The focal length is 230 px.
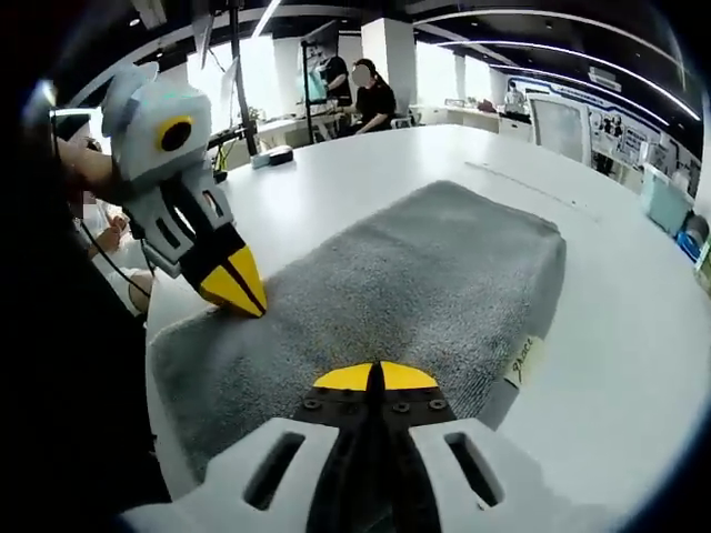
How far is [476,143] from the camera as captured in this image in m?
0.594

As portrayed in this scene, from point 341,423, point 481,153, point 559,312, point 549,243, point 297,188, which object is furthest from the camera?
point 481,153

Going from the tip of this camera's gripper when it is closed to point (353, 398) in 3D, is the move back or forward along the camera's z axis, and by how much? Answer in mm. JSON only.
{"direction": "back", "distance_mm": 52}

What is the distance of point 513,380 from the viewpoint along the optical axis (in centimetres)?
10.4

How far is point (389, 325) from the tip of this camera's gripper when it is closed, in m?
0.019

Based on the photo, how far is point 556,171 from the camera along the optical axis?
1.385 ft

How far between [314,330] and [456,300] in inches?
3.73

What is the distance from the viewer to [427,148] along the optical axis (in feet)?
1.715

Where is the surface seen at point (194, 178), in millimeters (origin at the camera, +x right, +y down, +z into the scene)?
(-131, -61, 135)

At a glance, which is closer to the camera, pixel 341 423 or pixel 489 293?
pixel 341 423

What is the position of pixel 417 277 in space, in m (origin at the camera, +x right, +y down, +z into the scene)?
(0.036, 0.013, 0.169)

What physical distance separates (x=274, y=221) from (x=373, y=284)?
6.96 inches

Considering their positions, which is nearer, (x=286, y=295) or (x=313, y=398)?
(x=313, y=398)

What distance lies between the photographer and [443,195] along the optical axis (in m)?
0.258

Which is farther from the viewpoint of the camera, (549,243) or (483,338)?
(549,243)

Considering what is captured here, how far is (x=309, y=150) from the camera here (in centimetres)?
59.3

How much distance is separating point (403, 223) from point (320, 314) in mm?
120

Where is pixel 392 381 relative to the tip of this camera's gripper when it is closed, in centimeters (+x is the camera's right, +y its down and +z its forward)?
(-0.1, -0.5, -4.0)

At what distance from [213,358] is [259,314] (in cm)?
4.7

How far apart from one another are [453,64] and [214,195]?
243.02 inches

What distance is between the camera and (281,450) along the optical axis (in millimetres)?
47

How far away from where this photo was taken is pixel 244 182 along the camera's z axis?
1.435ft

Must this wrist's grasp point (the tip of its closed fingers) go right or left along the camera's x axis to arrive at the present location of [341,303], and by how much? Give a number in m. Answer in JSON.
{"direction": "left", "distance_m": 0.029}

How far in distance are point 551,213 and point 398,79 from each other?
14.235 feet

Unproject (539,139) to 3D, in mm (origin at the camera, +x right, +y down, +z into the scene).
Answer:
(930, -650, 900)

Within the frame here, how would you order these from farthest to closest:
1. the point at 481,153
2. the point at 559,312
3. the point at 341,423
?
the point at 481,153, the point at 559,312, the point at 341,423

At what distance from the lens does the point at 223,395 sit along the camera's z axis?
4.00 inches
